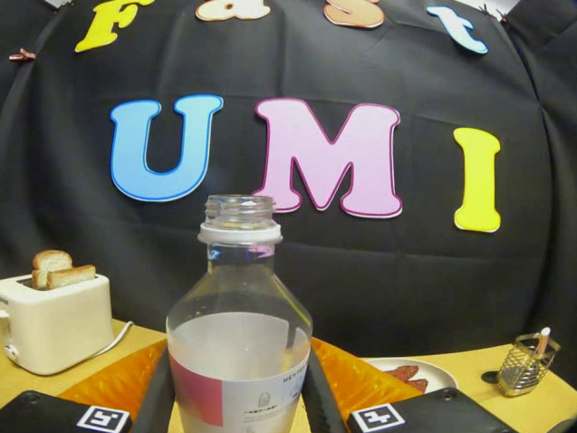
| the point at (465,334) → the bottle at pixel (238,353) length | 779 millimeters |
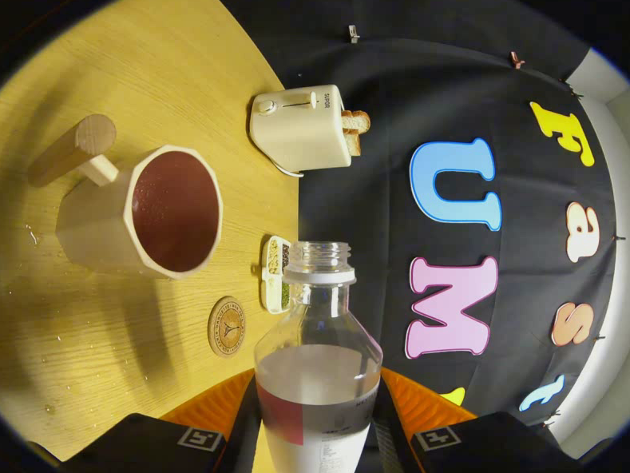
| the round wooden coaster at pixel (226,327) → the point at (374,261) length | 534 millimeters |
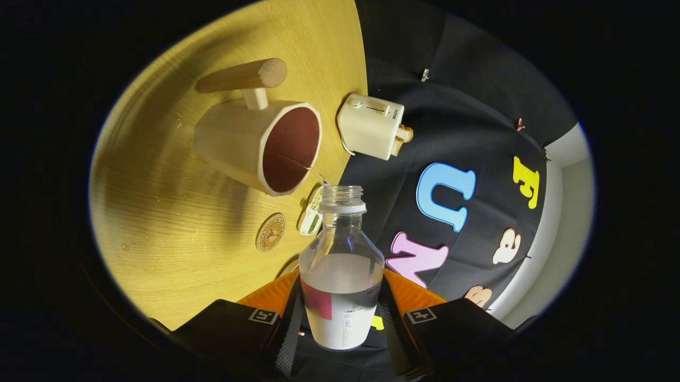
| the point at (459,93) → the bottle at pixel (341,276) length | 1253 millimeters |
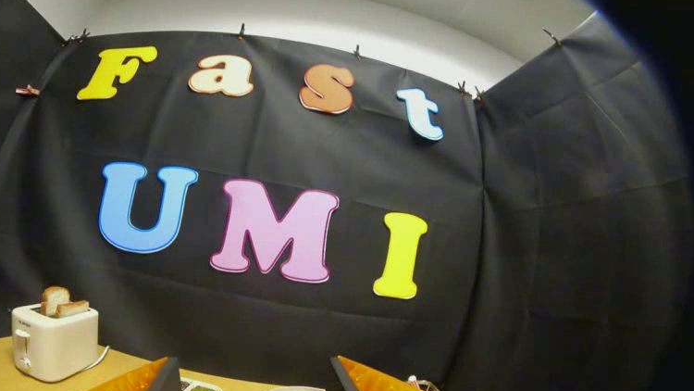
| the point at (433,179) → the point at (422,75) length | 573 millimeters |
